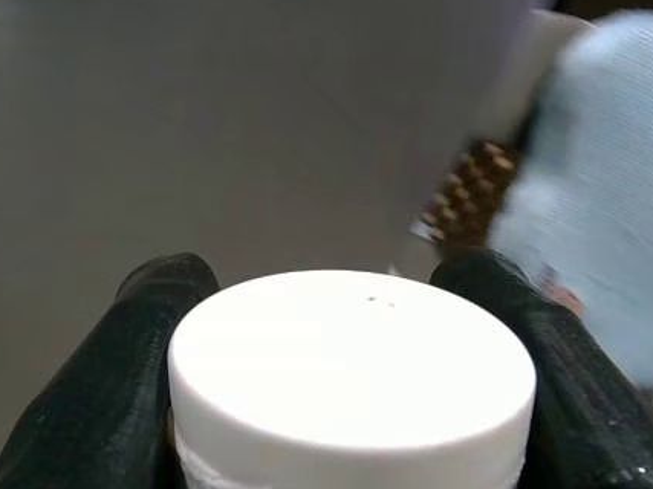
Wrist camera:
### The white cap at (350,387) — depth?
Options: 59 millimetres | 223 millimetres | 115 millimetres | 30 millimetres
59 millimetres

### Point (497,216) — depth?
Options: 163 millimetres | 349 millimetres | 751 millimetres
751 millimetres

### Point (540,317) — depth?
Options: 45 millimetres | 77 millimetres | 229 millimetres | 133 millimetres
77 millimetres

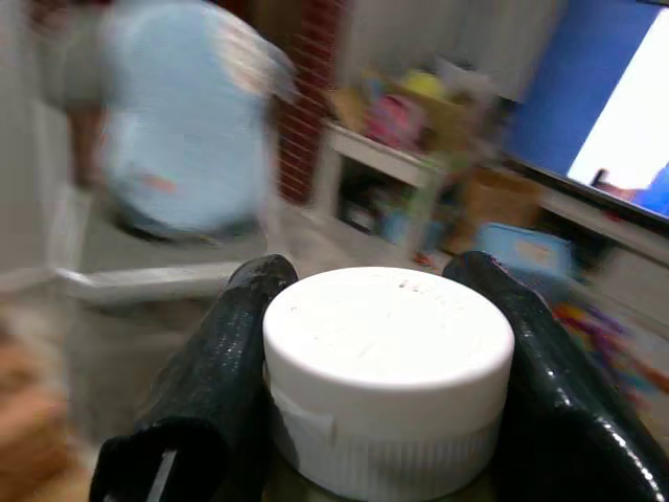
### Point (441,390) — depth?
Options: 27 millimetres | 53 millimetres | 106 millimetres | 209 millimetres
53 millimetres

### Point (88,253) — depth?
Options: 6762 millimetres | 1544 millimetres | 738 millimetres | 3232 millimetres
738 millimetres

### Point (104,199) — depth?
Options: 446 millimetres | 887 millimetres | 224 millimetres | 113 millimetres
887 millimetres

